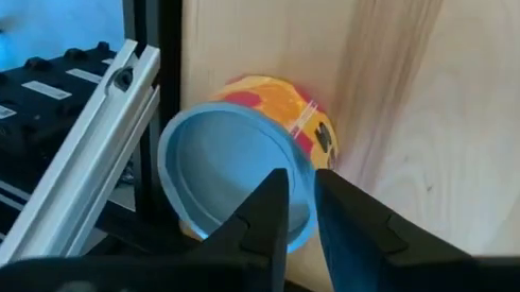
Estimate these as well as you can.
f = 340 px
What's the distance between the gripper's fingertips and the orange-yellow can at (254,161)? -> Approximately 2.6 centimetres
